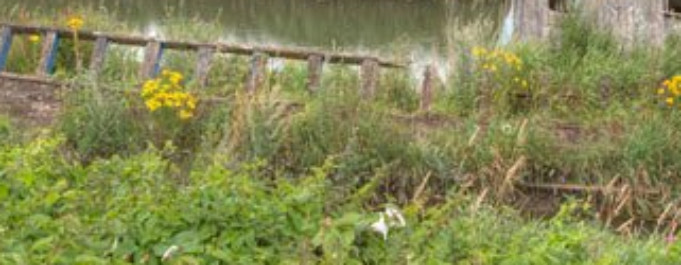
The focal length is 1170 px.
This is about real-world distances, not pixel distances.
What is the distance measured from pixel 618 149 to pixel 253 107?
337 cm

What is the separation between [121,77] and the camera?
460 inches

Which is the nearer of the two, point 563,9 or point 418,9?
point 563,9

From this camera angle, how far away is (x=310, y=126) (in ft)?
34.3

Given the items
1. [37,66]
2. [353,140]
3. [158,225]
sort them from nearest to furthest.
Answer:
[158,225] → [353,140] → [37,66]

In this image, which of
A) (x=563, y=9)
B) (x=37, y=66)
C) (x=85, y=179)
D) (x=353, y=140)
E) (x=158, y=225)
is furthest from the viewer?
(x=563, y=9)

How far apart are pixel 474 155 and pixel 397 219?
658 cm

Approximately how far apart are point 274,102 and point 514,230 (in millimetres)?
4268

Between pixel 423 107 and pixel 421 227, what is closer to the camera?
pixel 421 227

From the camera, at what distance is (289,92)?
11.2 metres

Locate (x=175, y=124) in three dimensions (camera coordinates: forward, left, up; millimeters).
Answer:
(10439, 1475, 76)

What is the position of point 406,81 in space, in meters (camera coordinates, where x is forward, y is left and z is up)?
(11.80, -0.67, 0.51)

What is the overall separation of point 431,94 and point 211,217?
7.68m

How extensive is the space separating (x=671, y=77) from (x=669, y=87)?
842 mm

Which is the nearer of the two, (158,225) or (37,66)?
(158,225)

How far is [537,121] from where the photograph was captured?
10.9 meters

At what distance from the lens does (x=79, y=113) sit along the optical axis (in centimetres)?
1048

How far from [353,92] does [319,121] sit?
85 cm

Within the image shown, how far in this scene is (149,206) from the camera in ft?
13.2

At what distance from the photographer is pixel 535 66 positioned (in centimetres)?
1169

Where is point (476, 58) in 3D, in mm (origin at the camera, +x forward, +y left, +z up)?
(11695, -1362, 745)

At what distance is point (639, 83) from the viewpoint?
11.6 metres

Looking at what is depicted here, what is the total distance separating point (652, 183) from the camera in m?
10.7
